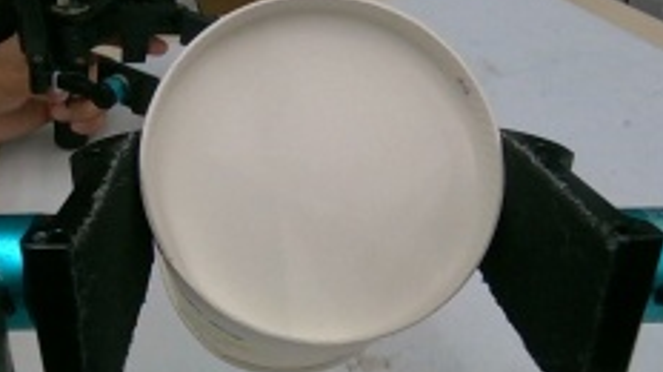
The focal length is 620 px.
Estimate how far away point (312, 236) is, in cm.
9.5
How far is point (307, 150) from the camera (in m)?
0.10
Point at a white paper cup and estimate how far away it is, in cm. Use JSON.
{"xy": [321, 144], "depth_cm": 9.8}
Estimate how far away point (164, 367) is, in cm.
29.7
